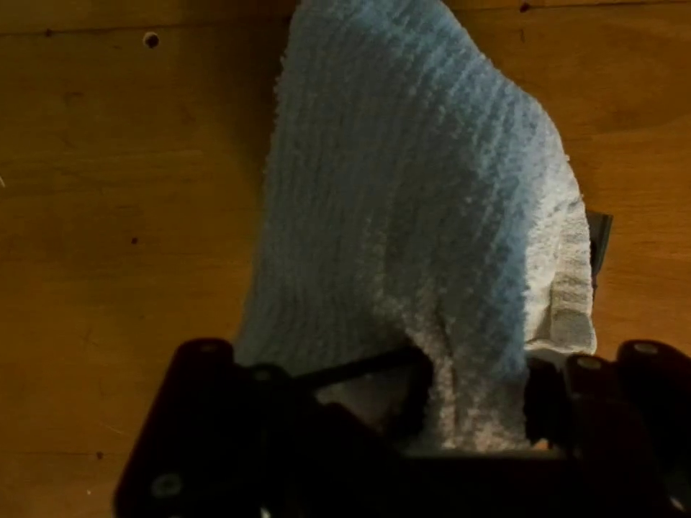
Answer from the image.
Question: Which is at less depth: the point at column 628, row 106 or the point at column 352, row 206? Reply in plain English.
Answer: The point at column 352, row 206 is in front.

Question: Tell me the distance from the viewpoint to the point at column 204, row 190. Reply in plain English.
Answer: Its depth is about 357 millimeters.

Question: Please compare the point at column 419, row 122 and the point at column 674, row 211 and say which is nearer to the camera. Reply in plain English.
Answer: Should be the point at column 419, row 122.

Question: The point at column 633, row 220 is less than 600 millimeters from camera, true? Yes or no?
Answer: Yes.

Question: What is the distance between the camera and the point at column 73, row 386? Reply in plain English.
Answer: I'd estimate 389 millimeters.

